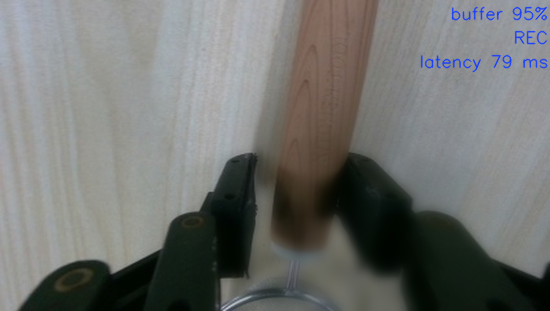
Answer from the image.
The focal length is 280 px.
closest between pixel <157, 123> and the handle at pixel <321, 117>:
handle at pixel <321, 117>
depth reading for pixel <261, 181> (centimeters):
11.0
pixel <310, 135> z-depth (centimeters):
8.1
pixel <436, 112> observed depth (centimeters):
10.5
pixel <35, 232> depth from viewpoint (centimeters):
13.4
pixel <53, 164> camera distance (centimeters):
12.2
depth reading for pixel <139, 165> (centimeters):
12.0
